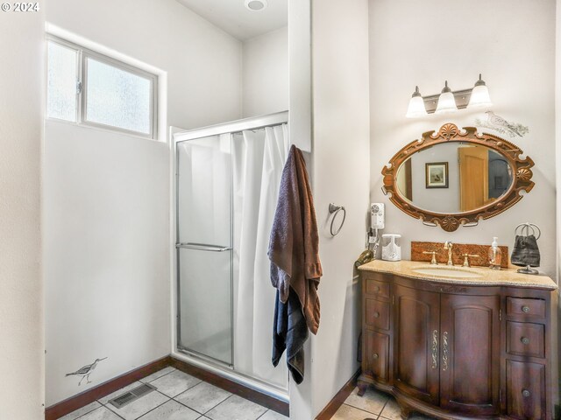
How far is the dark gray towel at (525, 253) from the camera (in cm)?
198.0
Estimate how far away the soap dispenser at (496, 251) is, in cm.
215.8
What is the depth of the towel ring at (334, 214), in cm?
205.6
